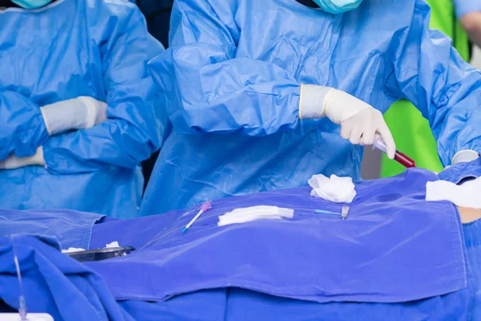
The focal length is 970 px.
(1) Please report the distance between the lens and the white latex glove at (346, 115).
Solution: Approx. 1.95 m
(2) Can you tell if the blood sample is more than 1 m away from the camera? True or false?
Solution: True
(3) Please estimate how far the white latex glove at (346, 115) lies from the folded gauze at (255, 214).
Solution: Approx. 0.36 m
